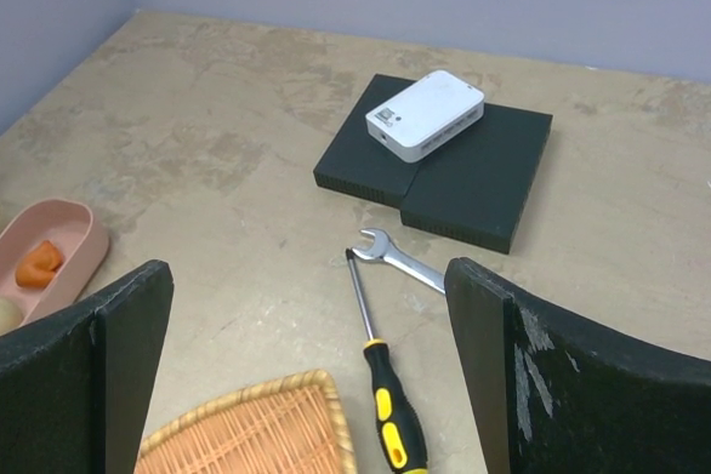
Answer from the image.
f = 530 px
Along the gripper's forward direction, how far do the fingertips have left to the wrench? Roughly 204 mm
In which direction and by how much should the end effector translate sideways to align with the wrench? Right 63 mm
